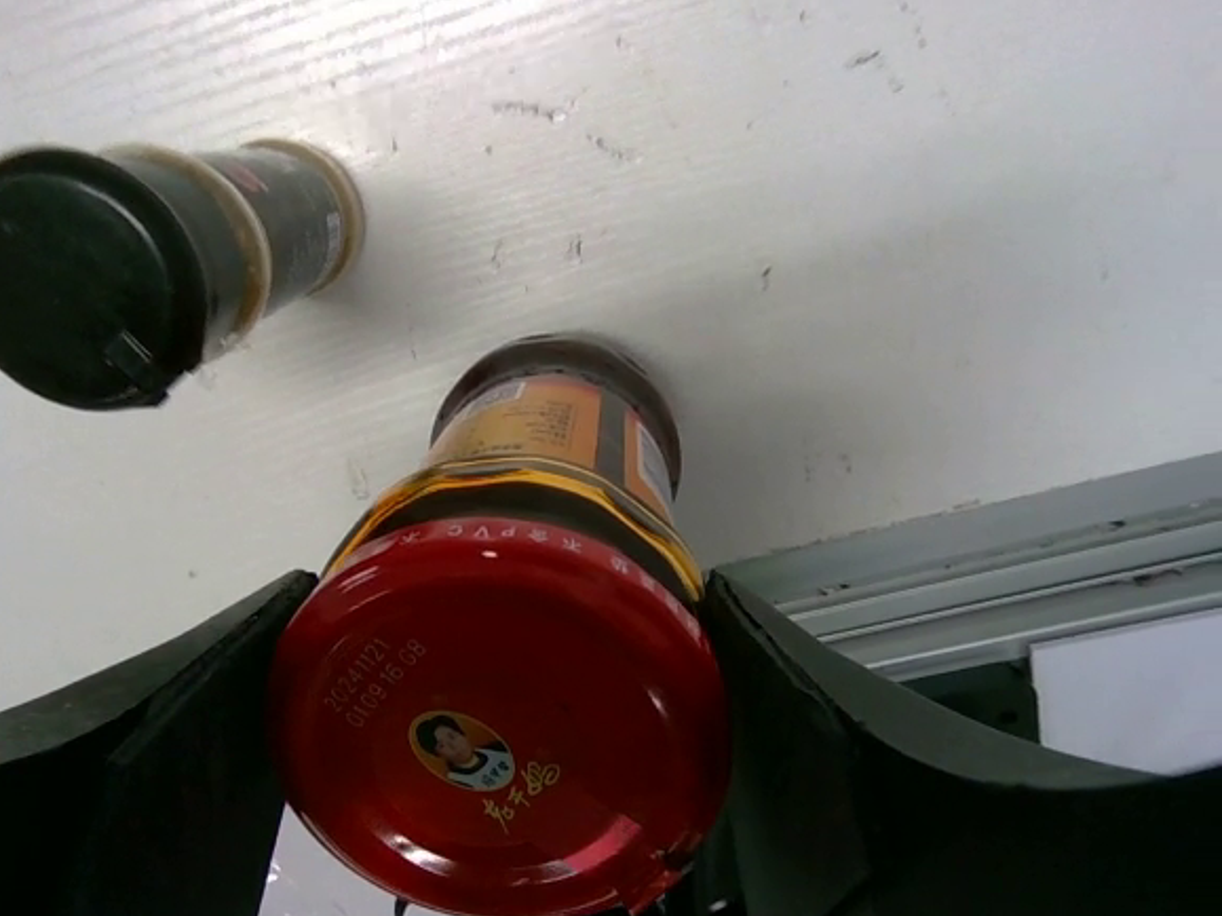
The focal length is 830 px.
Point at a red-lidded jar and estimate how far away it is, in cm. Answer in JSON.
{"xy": [501, 710], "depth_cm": 11.1}
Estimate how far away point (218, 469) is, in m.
0.255
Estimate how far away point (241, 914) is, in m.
0.111
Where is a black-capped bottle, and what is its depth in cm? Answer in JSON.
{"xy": [83, 277], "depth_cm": 12.6}
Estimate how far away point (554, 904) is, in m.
0.119
